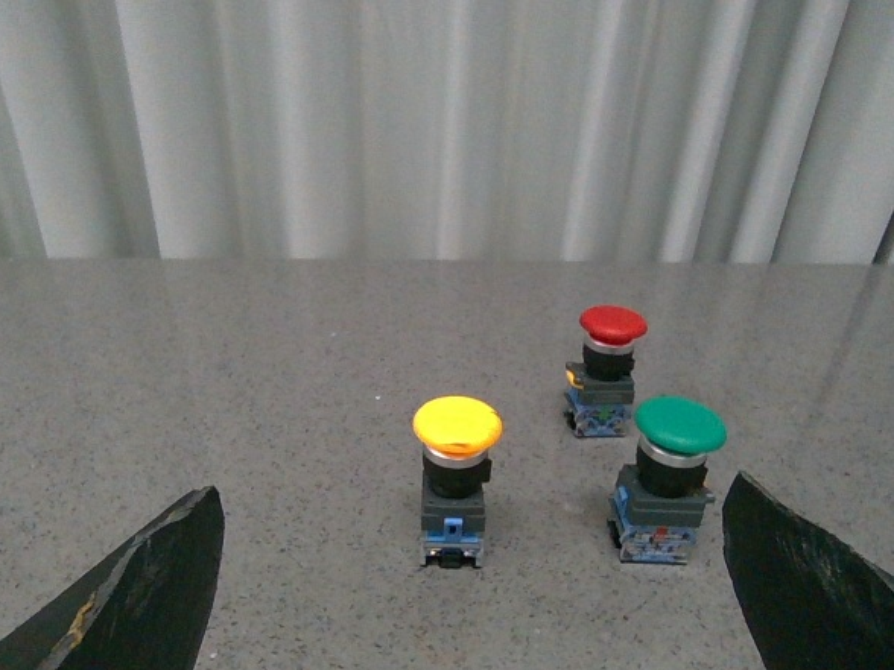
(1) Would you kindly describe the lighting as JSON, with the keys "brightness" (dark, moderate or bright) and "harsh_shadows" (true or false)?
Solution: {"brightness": "moderate", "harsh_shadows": false}
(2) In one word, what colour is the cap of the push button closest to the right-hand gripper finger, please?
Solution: Green
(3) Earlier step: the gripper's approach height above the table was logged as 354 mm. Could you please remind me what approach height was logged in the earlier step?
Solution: The logged approach height was 354 mm.
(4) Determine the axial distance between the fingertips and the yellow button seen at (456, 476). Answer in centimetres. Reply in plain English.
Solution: 12.7 centimetres along the approach axis.
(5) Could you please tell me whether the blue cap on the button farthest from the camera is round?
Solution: It's round, but red, not blue.
